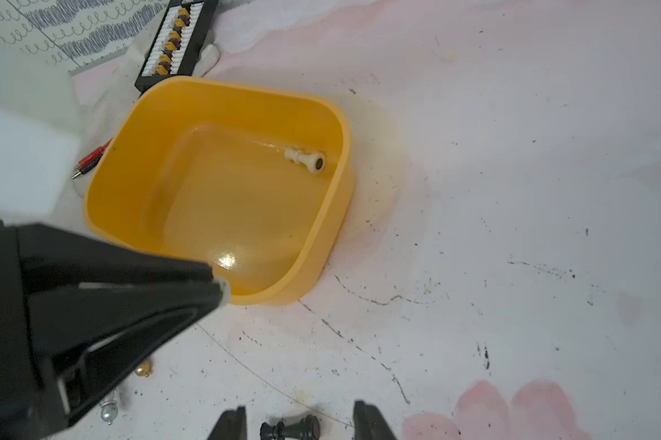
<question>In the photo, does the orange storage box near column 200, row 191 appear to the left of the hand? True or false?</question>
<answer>True.</answer>
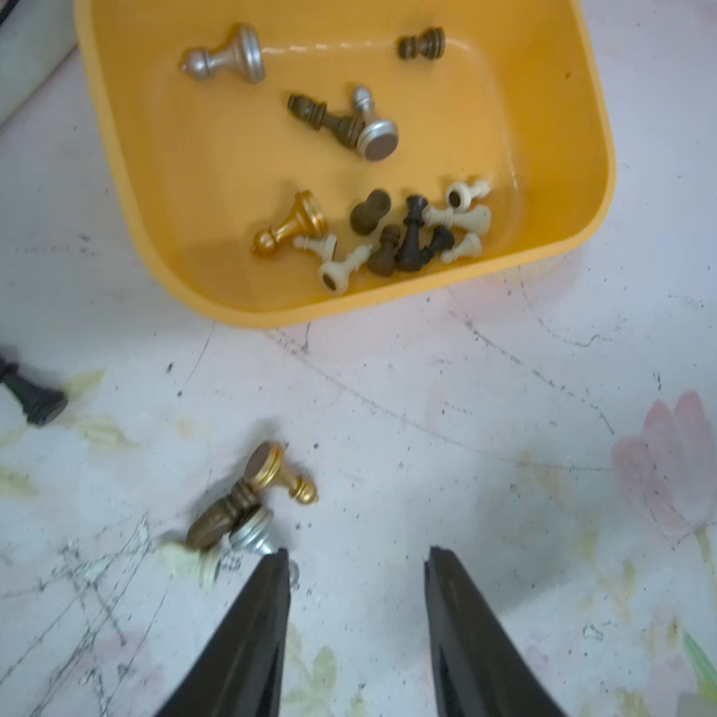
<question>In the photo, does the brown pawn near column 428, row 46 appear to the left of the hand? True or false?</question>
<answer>False.</answer>
